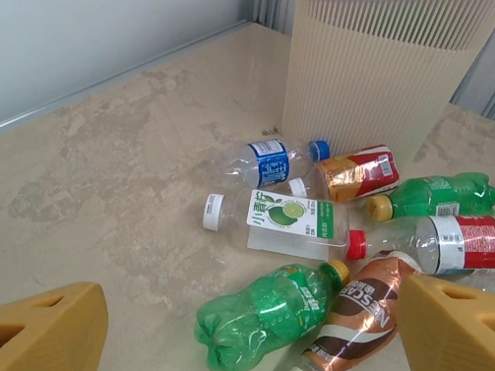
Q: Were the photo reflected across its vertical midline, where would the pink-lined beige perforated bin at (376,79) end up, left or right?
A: left
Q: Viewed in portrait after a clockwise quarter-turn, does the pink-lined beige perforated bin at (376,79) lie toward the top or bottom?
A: bottom
